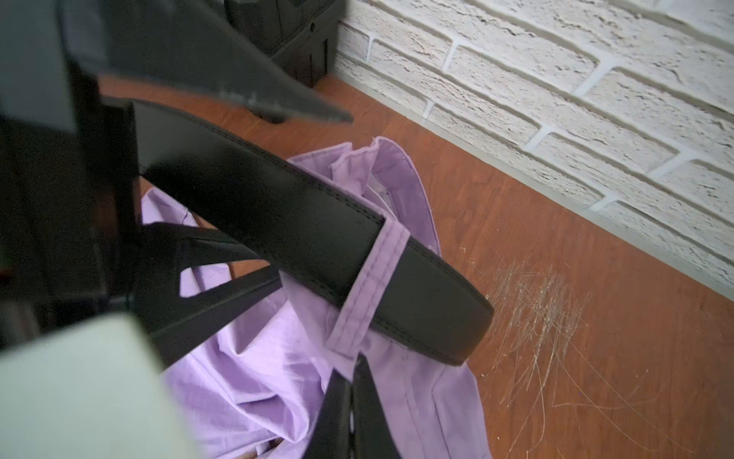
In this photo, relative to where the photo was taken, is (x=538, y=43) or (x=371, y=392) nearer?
(x=371, y=392)

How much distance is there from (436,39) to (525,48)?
11.4cm

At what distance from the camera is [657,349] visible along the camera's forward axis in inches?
12.99

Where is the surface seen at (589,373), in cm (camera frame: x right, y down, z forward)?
(28.6, 16.7, 31.1)

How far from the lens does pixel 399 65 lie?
0.423m

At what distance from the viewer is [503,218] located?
1.262 ft

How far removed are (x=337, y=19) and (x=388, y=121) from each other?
16.4 cm

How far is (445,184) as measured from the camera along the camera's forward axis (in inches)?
15.73

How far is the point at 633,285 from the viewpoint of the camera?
1.182 feet

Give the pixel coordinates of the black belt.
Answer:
(277, 215)

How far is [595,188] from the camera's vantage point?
0.393 m

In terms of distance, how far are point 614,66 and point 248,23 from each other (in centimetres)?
41.5

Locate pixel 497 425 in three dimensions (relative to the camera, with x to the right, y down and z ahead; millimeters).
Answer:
(157, 204, 281)

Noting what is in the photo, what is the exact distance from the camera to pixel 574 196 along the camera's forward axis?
41.7cm

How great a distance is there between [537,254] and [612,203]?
157mm

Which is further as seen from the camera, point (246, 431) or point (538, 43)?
point (538, 43)

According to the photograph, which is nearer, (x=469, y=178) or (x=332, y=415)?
(x=332, y=415)

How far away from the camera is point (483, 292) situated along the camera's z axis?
0.337 m
